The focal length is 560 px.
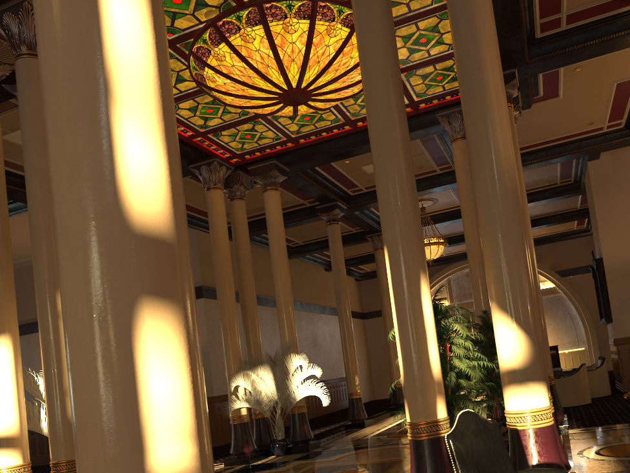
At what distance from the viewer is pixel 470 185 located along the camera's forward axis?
1027 cm

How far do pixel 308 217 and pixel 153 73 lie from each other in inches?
571

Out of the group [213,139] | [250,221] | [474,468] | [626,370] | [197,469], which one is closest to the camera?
[197,469]

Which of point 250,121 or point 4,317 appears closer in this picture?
point 4,317

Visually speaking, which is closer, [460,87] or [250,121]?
[460,87]

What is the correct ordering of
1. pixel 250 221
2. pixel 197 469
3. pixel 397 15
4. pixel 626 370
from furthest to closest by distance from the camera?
pixel 250 221
pixel 626 370
pixel 397 15
pixel 197 469

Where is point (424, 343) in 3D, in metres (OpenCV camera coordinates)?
(0.91, 0.87, 4.51)

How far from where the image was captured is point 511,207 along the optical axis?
4.45m

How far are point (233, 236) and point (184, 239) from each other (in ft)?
34.6

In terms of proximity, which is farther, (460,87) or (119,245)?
(460,87)

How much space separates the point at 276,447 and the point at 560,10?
8.61 m

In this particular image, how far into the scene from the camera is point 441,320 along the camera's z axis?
519 centimetres

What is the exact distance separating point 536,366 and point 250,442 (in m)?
7.40

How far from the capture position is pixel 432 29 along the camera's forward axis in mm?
8698

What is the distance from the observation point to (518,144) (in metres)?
9.37

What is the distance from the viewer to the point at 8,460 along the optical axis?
6131 millimetres

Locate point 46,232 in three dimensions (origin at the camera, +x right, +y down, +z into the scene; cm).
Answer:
(-288, -1, 642)

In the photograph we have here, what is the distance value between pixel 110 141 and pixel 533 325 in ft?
11.8

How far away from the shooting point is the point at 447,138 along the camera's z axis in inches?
467

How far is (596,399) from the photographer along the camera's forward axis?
12.2 meters

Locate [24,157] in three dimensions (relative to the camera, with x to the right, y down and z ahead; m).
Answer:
(-3.15, -0.82, 6.66)

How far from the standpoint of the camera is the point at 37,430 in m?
6.57

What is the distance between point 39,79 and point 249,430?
6.66 meters
